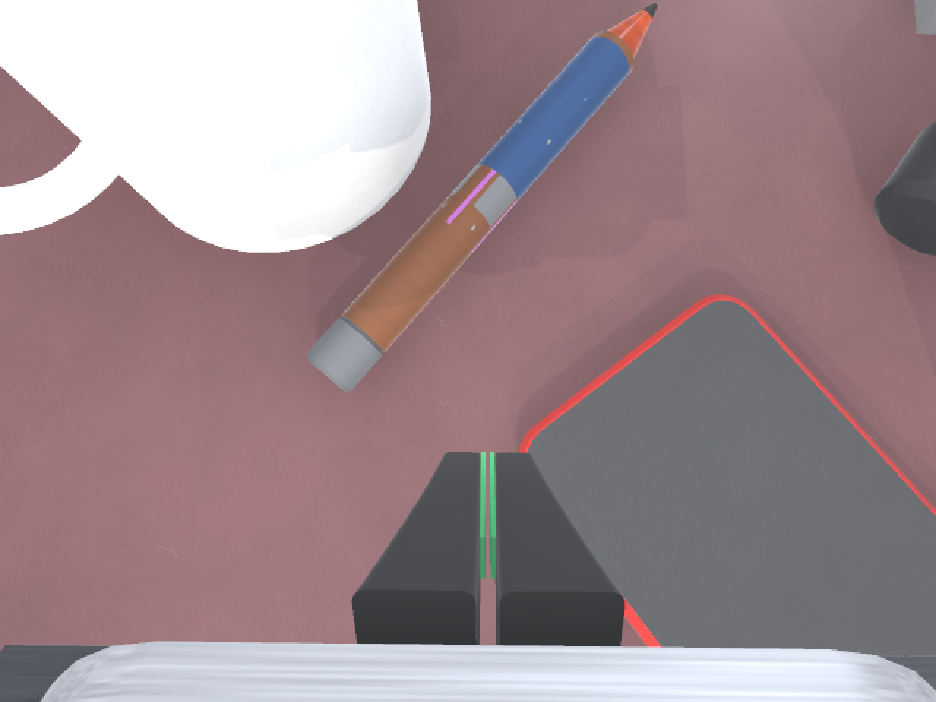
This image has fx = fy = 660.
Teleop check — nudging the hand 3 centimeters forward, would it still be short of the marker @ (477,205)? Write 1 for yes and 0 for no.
1
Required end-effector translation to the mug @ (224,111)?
Travel 4.7 centimeters left, 5.3 centimeters up and 3.2 centimeters forward.
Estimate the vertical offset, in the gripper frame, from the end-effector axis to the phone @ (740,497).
2.7 centimeters down in the wrist view.
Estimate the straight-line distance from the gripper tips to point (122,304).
It measures 11.7 centimeters.
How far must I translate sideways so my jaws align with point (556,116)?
It comes to 1.7 centimeters right.
